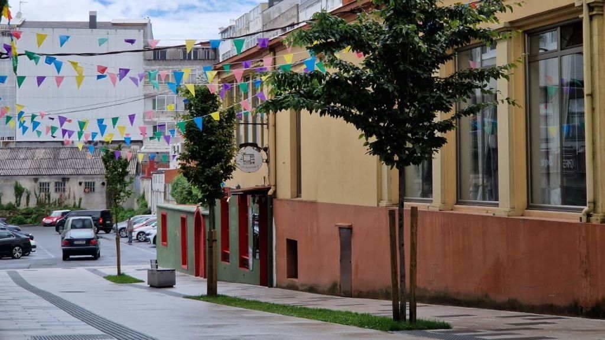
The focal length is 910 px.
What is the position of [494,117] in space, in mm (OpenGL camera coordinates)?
(3243, 894, -15469)

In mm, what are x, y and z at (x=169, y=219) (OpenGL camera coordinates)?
(-5741, -2126, -39406)

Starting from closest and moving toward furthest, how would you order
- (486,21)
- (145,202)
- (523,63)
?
(486,21) → (523,63) → (145,202)

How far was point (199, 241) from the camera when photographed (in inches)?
1359

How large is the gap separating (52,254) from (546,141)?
40.0 metres

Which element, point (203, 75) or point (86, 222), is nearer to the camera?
point (203, 75)

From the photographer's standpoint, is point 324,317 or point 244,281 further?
point 244,281

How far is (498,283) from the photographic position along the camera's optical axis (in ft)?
47.9

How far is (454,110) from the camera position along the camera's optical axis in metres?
16.4

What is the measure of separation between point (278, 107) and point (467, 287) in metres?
5.66

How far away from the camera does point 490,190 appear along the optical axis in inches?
617

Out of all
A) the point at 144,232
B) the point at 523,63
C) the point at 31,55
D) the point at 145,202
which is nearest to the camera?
the point at 523,63

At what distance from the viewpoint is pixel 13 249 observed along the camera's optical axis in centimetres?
4647

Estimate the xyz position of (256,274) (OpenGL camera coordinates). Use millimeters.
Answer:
(-1386, -3116, -27328)

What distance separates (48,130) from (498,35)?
32.3 m

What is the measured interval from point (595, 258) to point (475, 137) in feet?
14.5

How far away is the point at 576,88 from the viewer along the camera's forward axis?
43.8 ft

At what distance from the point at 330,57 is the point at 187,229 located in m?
24.9

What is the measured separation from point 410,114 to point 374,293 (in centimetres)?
814

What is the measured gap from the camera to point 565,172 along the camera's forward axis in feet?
44.9

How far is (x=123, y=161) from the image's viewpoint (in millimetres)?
34312

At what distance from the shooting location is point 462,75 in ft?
39.8
